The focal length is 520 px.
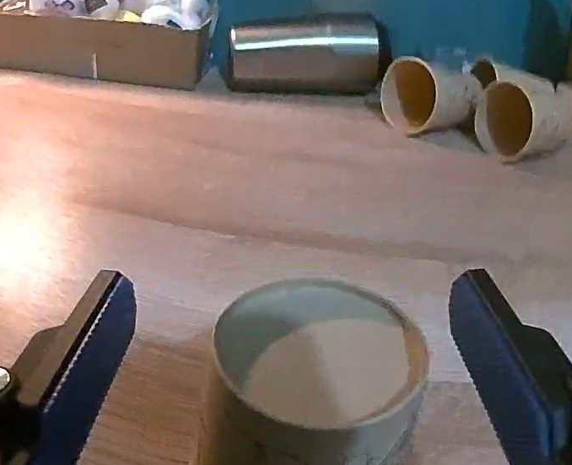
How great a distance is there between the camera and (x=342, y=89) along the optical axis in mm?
532

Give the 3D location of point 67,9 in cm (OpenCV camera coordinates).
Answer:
(-23.1, -22.3, 47.3)

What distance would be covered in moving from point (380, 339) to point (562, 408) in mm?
64

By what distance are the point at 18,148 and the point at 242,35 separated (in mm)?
252

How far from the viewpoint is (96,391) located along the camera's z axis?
9.5 centimetres

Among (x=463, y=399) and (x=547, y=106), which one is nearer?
(x=463, y=399)

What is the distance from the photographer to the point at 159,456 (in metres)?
0.180

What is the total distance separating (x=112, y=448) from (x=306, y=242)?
17.0 centimetres

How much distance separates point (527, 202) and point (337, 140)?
169mm

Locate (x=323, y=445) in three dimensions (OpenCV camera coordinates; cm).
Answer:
(0.8, 4.8, 11.0)

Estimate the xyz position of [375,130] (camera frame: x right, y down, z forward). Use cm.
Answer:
(8.2, -9.3, 46.7)

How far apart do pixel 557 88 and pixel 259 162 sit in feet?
1.381

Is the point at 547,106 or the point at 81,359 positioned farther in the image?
the point at 547,106

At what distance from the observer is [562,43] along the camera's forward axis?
1.853 feet

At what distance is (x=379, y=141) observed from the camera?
446 millimetres

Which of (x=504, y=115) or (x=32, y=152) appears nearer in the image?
(x=32, y=152)

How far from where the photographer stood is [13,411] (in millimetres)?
75

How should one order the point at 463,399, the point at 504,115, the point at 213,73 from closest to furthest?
1. the point at 463,399
2. the point at 504,115
3. the point at 213,73

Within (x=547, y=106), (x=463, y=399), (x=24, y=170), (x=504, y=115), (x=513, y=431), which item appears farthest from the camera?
(x=504, y=115)

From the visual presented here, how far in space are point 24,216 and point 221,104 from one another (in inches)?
9.65

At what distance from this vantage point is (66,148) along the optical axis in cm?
37.5

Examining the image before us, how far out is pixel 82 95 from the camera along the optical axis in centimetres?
46.8

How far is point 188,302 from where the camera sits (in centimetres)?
25.5
